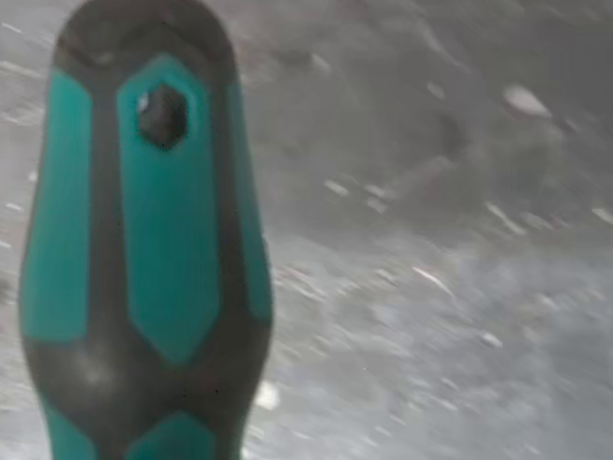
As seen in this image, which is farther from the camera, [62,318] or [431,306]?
[431,306]

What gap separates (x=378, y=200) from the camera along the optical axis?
18.5 cm

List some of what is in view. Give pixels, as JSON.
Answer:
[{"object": "screwdriver", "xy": [145, 254]}]

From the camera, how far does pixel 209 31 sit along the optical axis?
0.06 meters

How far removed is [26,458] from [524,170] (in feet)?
0.57

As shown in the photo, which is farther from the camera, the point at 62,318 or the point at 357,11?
the point at 357,11

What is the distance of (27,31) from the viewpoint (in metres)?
0.19

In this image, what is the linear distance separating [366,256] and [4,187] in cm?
11.9

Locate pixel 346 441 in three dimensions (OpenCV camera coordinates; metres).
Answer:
(0.009, 0.056, 0.191)

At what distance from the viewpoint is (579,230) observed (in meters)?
0.18

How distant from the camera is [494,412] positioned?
18.7 centimetres

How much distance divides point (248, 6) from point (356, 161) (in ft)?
0.17

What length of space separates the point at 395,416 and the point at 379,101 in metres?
0.08

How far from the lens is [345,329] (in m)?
0.19

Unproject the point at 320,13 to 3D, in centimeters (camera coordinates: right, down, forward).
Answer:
(0.2, -5.8, 18.2)

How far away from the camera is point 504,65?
180 mm

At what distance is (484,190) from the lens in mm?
183
